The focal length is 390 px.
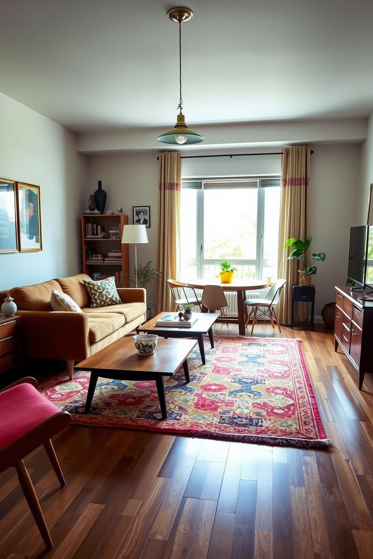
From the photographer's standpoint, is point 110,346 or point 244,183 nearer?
point 110,346

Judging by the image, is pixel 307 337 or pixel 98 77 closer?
pixel 98 77

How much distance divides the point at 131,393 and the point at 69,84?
10.6 ft

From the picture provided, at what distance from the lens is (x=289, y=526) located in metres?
1.74

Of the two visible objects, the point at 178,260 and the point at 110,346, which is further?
the point at 178,260

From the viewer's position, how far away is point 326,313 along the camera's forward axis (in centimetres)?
570

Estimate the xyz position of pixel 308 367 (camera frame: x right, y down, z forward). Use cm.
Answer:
(123, 89, 393)

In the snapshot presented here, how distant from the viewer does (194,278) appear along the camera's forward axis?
6441mm

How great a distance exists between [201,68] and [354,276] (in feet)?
8.78

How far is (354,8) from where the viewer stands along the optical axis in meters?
2.72

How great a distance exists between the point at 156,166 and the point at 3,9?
3664 millimetres

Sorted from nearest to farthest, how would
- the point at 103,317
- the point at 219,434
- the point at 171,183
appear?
the point at 219,434
the point at 103,317
the point at 171,183

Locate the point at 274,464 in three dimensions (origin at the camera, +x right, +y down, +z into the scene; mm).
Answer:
(506, 1062, 2238)

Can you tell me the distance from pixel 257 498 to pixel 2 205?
3890 mm

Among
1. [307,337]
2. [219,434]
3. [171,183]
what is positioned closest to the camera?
[219,434]

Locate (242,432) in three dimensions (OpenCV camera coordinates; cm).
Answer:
(37, 101, 257)

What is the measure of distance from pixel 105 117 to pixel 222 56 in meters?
2.27

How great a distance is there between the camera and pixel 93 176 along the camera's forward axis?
258 inches

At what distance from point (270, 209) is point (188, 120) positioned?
1833mm

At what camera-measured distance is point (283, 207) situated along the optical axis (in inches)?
231

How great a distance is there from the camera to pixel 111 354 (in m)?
3.11

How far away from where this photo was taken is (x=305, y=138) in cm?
545

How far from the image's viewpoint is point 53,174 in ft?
17.9
